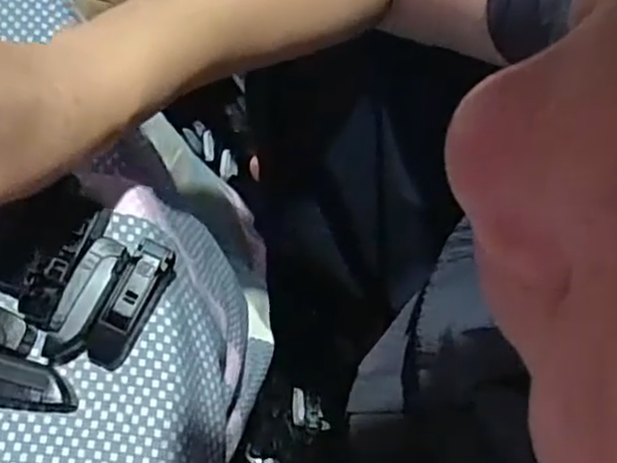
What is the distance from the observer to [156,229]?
327mm

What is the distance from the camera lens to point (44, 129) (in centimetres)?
24.5

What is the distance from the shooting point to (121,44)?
0.278 m

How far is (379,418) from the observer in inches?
17.83

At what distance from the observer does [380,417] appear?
0.453 meters

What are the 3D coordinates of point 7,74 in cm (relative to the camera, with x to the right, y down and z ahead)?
(-10.3, -5.4, 23.5)

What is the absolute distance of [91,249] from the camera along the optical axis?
0.297 meters

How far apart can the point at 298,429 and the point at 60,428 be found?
0.708m

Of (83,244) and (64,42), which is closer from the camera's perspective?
(64,42)

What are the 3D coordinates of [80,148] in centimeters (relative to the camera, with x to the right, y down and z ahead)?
(-8.6, -3.1, 26.0)

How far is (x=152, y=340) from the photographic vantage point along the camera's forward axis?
0.996ft

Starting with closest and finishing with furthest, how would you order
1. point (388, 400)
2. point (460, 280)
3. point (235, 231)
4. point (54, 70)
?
point (54, 70), point (460, 280), point (388, 400), point (235, 231)

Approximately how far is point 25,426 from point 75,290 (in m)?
0.061

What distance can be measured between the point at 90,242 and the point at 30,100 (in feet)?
0.262

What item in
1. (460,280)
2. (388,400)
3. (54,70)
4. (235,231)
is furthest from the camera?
(235,231)

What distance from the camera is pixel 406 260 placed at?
515 millimetres

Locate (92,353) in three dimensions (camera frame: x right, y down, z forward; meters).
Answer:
(-0.093, 0.053, 0.299)

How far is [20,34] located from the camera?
1.135 ft

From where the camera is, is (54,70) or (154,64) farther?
(154,64)

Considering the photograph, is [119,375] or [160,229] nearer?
[119,375]

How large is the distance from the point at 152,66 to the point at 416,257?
0.280 metres

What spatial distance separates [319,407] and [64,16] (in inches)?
28.55

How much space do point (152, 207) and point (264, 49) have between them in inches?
3.62
